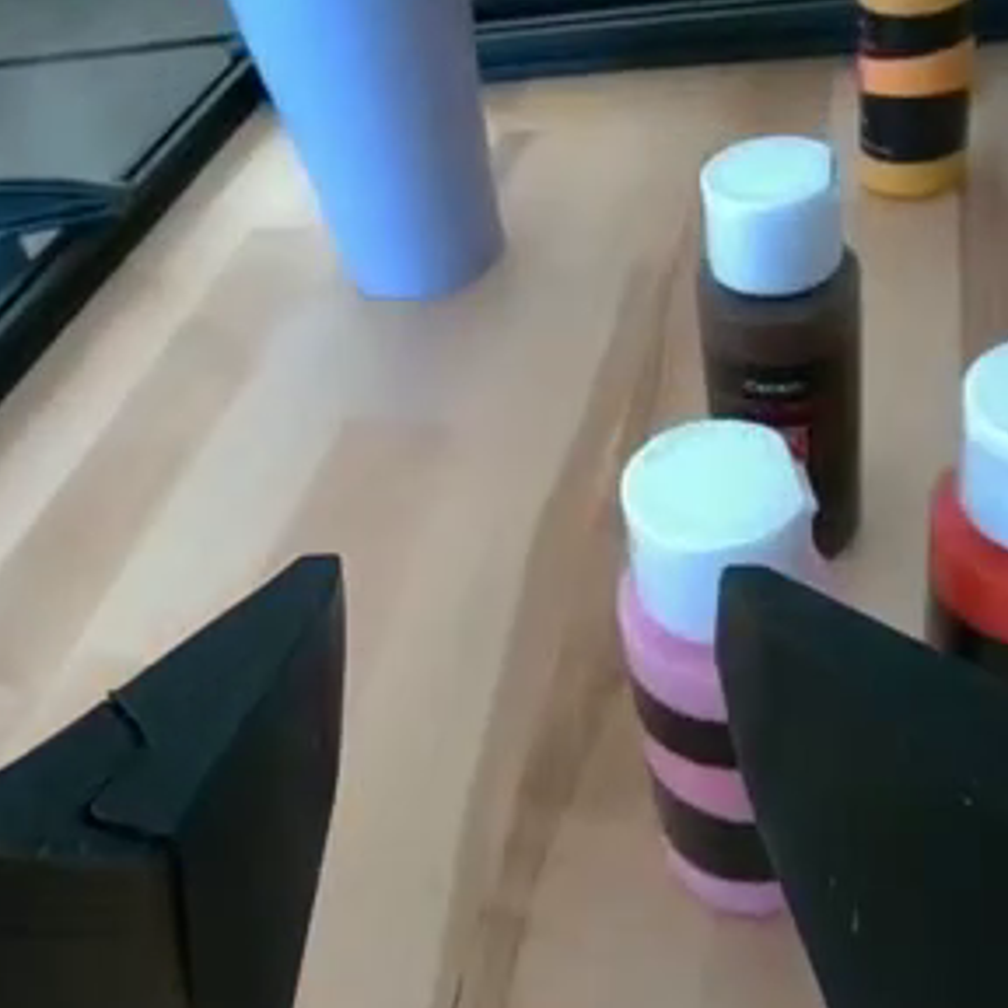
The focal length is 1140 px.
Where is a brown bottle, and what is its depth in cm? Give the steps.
Pixel: (782, 278)
Endpoints: (705, 346), (859, 346)
Size in pixels = 859 − 705 = 154 px
Physical size ≈ 3.1 cm
Depth = focal length × physical size ÷ size in pixels = 1140 × 3.1 ÷ 154 = 22.9 cm
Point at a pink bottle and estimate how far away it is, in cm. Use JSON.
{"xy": [719, 505], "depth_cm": 15.7}
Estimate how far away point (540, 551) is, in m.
0.294
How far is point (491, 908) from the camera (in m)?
0.224
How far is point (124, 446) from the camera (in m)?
0.370
